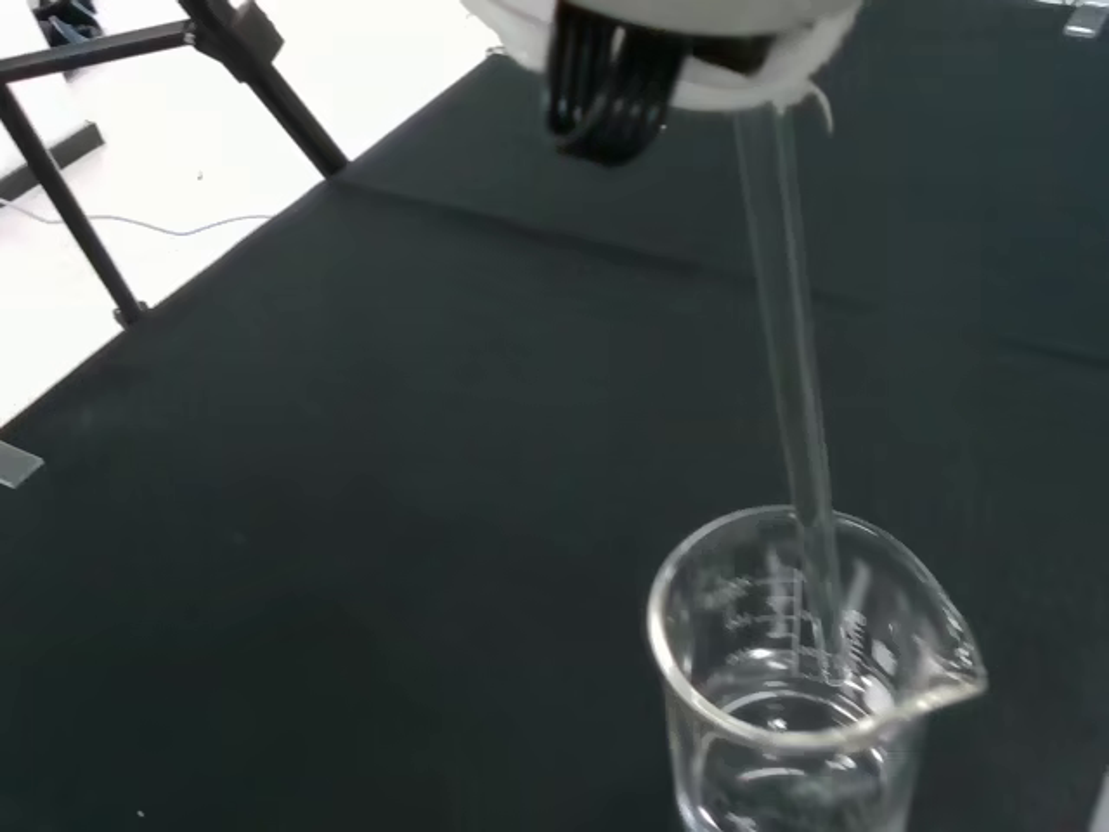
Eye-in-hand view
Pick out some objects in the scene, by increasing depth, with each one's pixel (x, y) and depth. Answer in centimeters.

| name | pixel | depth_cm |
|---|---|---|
| clear glass beaker | [768, 732] | 22.5 |
| black metal stand | [243, 39] | 59.6 |

